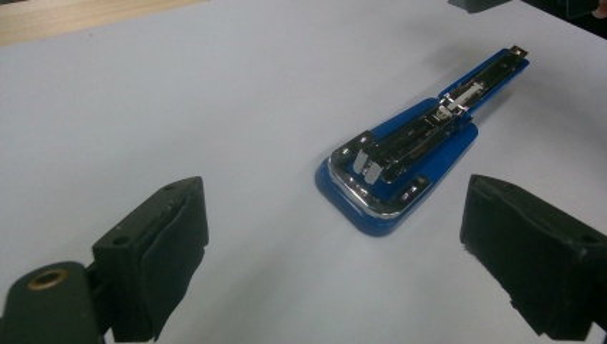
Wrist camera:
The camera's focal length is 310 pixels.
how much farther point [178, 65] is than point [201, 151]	42 mm
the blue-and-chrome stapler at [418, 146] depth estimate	183 mm
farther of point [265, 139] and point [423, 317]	point [265, 139]
